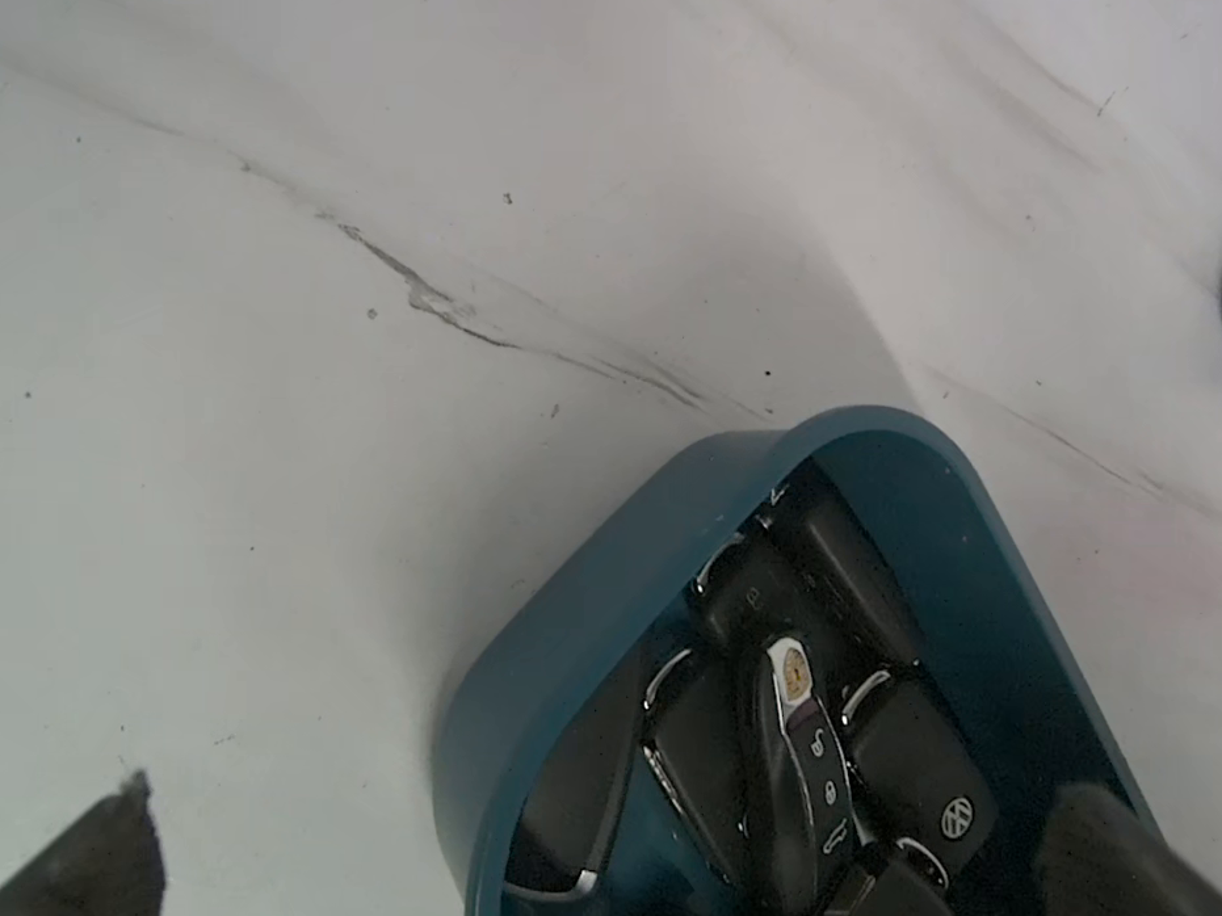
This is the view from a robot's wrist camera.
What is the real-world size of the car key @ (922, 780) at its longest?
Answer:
6.4 cm
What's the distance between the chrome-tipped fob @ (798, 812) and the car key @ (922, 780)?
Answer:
5.2 cm
